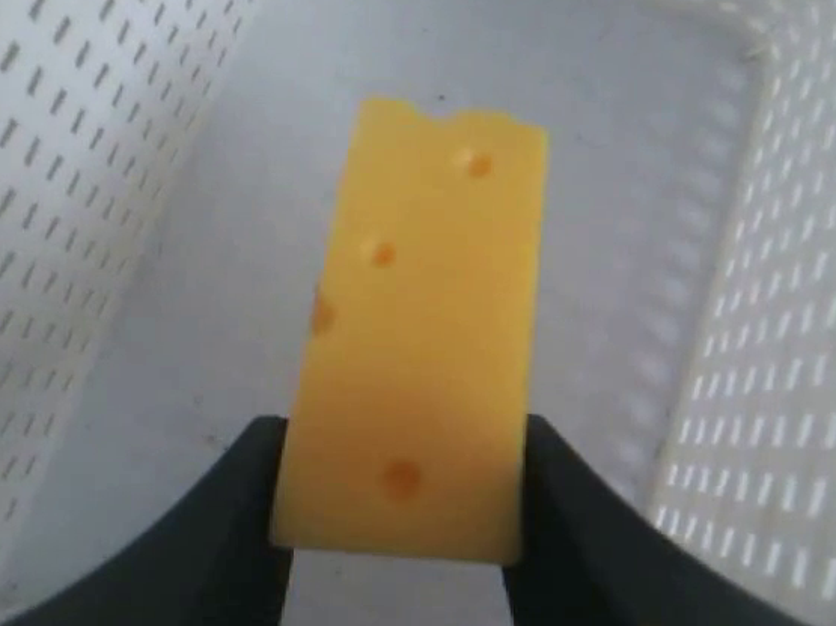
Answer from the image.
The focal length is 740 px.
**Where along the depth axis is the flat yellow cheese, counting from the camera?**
108 mm.

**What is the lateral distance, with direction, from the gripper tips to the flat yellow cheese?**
I'd say 3 mm to the right.

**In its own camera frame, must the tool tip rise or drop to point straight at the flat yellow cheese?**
I'd say up.

